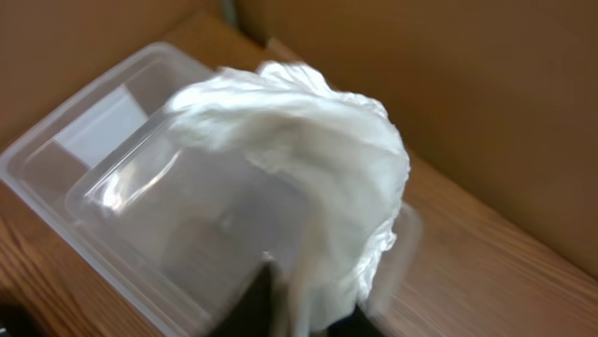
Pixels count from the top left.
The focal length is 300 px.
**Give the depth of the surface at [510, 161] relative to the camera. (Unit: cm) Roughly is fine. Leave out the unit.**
30

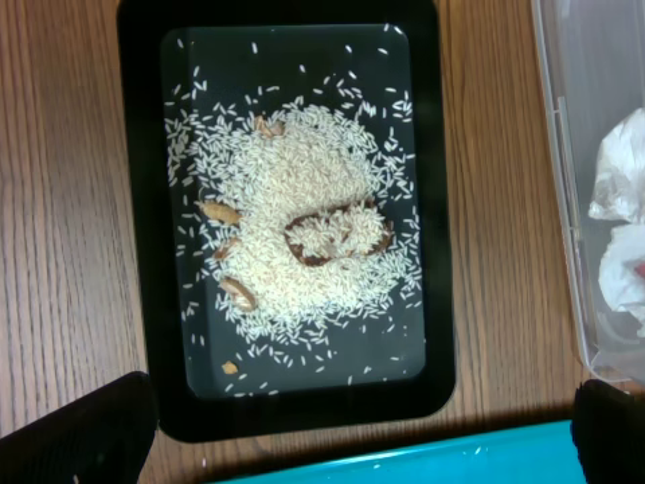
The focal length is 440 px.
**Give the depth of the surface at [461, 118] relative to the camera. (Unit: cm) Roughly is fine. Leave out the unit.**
30

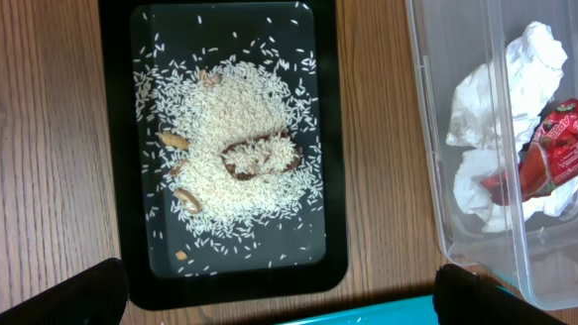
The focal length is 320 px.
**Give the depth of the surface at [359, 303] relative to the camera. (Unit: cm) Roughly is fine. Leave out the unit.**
32

